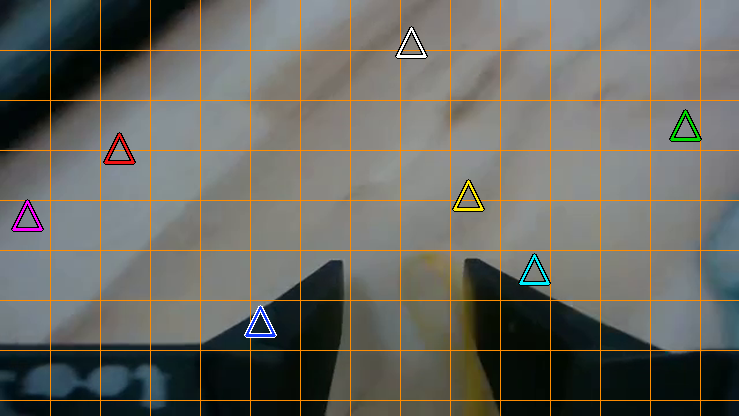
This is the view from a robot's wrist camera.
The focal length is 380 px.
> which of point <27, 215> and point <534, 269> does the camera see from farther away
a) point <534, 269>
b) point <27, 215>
b)
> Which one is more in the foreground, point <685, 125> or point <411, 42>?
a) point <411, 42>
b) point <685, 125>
b)
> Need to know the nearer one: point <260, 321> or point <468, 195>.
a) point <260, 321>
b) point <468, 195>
a)
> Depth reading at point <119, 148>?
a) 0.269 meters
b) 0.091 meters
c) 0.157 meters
c)
